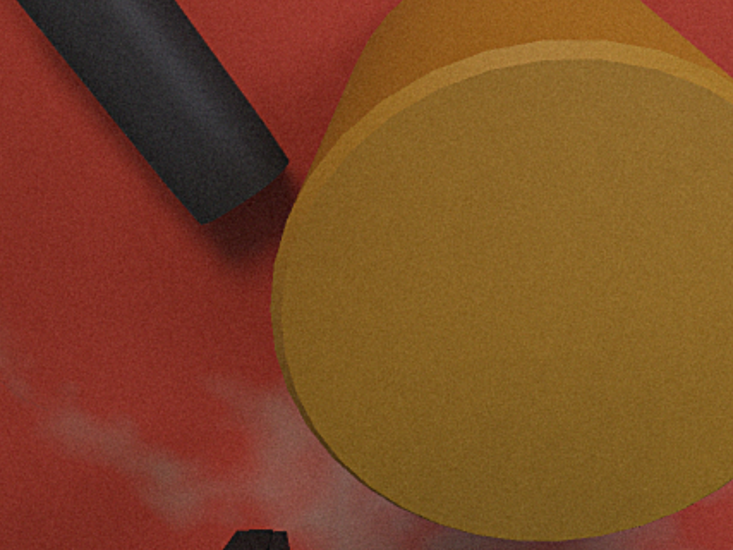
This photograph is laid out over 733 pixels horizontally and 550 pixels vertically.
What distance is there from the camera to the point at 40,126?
0.134 m

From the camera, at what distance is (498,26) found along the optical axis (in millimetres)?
73

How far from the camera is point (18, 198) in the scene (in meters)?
0.140

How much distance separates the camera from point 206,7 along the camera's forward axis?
0.124 m

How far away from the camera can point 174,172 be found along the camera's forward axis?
0.121 metres

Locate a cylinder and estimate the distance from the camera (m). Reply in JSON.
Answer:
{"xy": [551, 262], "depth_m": 0.072}

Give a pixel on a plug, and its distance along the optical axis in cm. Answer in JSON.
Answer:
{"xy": [138, 55], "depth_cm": 11.4}

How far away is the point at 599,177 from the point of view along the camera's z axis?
2.68 inches

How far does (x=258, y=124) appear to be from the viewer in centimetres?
12.3

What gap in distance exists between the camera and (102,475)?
0.164m
